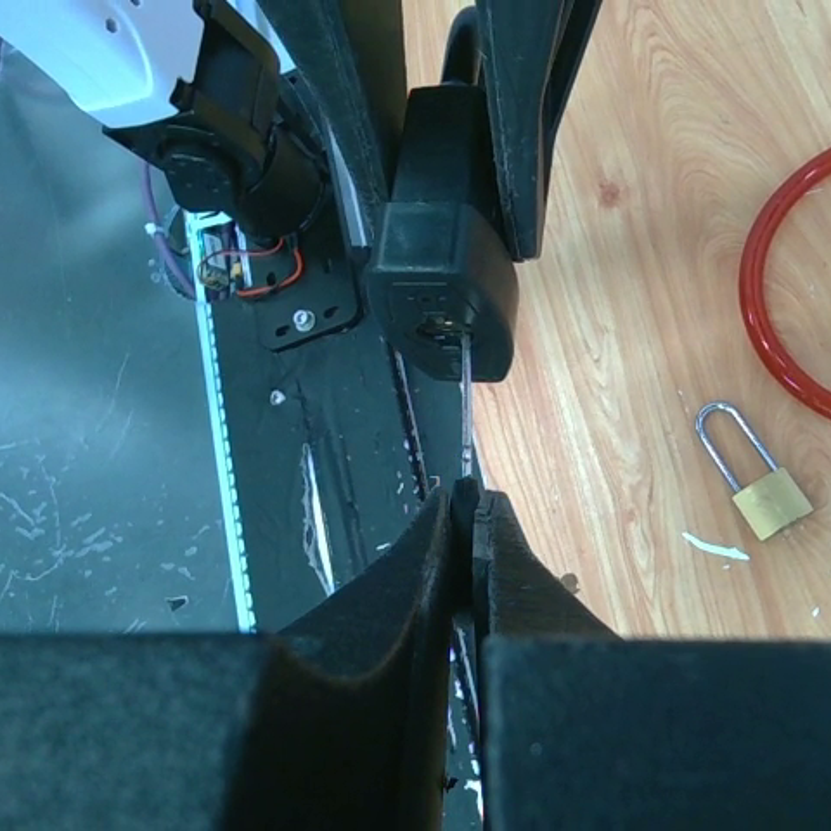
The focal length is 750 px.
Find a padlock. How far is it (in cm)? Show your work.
Pixel: (771, 502)
Opposite edges: (705, 406), (787, 525)
Span in pixels = sqrt((787 - 705)^2 + (525 - 406)^2) = 145 px
True span: about 7.4 cm
Distance from the camera = focal length * true span / span in pixels = 750 * 7.4 / 145 = 38.3 cm
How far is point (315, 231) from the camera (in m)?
0.48
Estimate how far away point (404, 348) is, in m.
0.17
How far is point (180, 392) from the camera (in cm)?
49.3
